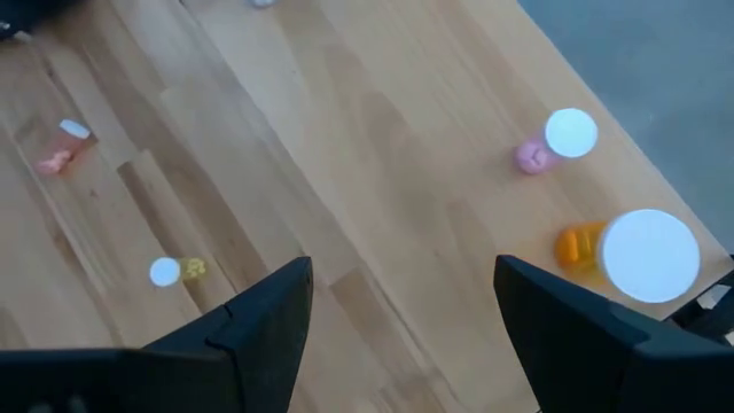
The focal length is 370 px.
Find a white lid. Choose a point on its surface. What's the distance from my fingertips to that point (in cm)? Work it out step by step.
Where the fingertips would meet: pixel (411, 270), depth ≈ 10.9 cm
White lid: pixel (648, 256), depth ≈ 18.0 cm
Ahead = object depth − fingertip depth = 18.0 − 10.9 = 7.1 cm
Right of the fingertips ≈ 12.3 cm
Down from the fingertips ≈ 0.6 cm
Straight-line distance = √(ahead² + right² + down²) = √(7.1² + 12.3² + 0.6²) = 14.2 cm
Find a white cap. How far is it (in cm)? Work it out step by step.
Pixel: (166, 267)
Edges: (149, 271), (180, 271)
Apparent span = 180 − 149 = 31 px
True span ≈ 2.9 cm
Distance from the camera = focal length × true span / apparent span = 370 × 2.9 / 31 = 34.6 cm
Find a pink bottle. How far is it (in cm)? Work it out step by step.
Pixel: (564, 141)
Edges: (547, 121), (563, 160)
Apparent span = √((563 − 547)² + (160 − 121)²) = 42 px
True span ≈ 2.2 cm
Distance from the camera = focal length × true span / apparent span = 370 × 2.2 / 42 = 19.4 cm
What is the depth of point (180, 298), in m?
0.406
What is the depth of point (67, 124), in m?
0.418
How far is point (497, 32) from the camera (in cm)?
26.2
